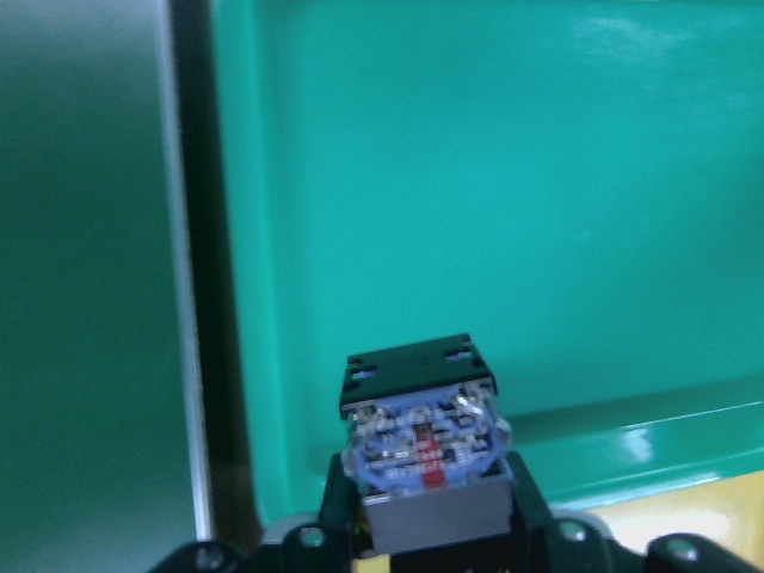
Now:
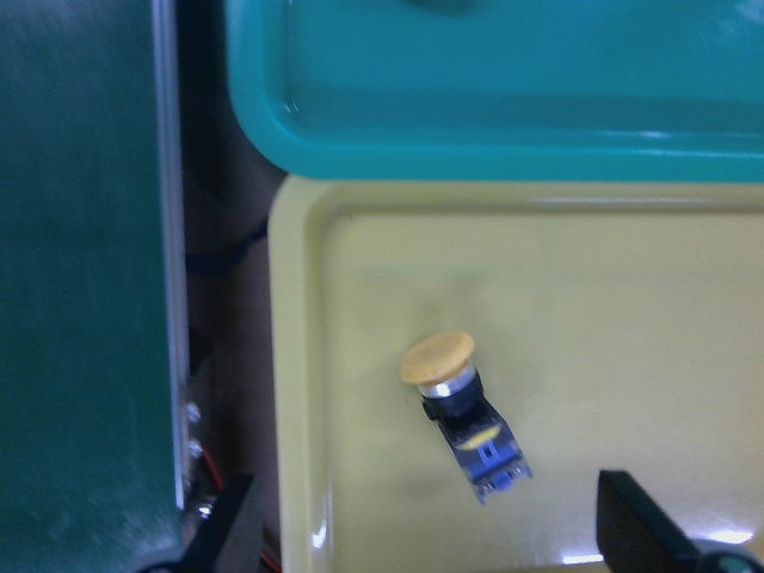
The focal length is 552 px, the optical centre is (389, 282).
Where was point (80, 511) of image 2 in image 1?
out of view
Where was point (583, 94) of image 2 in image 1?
[577, 411]
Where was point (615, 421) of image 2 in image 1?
out of view
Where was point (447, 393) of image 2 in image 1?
out of view
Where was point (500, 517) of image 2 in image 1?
out of view
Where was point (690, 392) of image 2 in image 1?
out of view
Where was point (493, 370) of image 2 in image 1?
out of view
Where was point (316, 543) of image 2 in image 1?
out of view
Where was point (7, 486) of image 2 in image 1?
out of view
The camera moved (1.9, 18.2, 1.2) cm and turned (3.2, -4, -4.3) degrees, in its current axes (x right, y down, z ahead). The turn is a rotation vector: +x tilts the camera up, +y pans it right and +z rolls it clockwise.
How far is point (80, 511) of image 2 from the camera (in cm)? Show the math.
Match in image 1: out of view, so can't triangulate
Depth by eye: about 19.5 cm
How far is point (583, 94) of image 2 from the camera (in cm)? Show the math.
Match in image 1: (577, 411)
Lens distortion: small
With the camera's turn undone = (577, 411) rotated by (-3.2, 4, 4.3) degrees = (613, 464)
Shift in y = 464 - 94 = 370 px
Pixels from centre = 464 - 282 = 182 px
Depth = (focal length * move down - pixels from centre * move ahead) / shift = (552 * 18.2 - 182 * 1.2) / 370 = (10046.4 - 218.4) / 370 = 9828 / 370 = 26.6 cm
